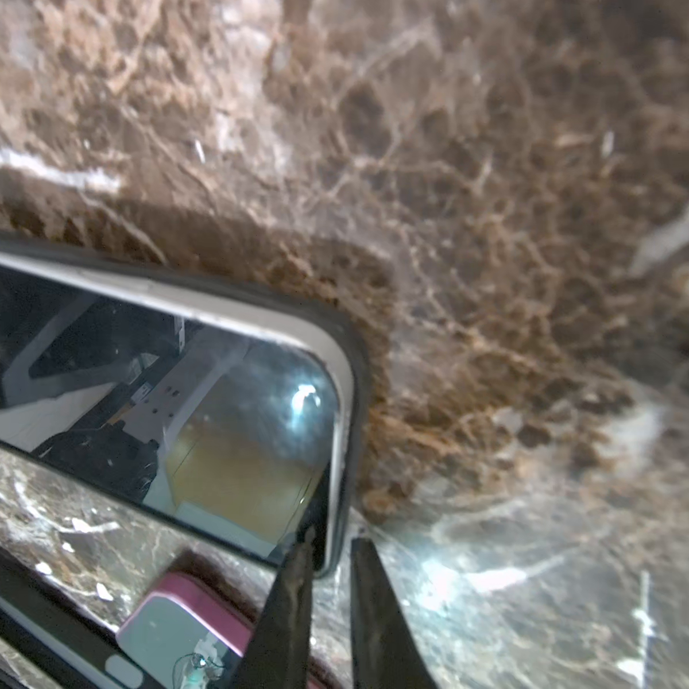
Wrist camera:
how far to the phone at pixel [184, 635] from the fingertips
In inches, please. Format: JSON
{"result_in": 3.2}
